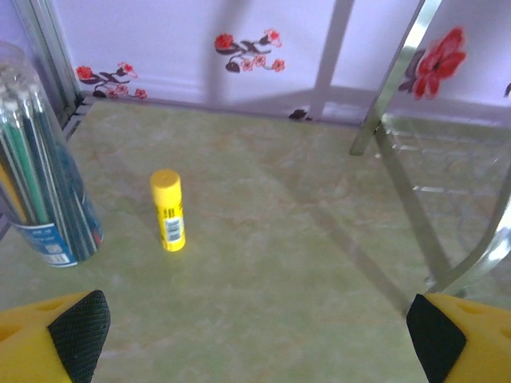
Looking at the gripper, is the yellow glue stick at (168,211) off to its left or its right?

Left, I think.

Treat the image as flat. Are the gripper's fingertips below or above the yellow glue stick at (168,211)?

The gripper's fingertips appear below the yellow glue stick at (168,211) in the image.

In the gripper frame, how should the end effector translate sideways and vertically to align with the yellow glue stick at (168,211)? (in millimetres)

Go 86mm to the left and 87mm down.

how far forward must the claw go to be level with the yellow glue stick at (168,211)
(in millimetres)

The yellow glue stick at (168,211) is 178mm ahead.

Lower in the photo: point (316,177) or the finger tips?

The finger tips are lower in the photo.

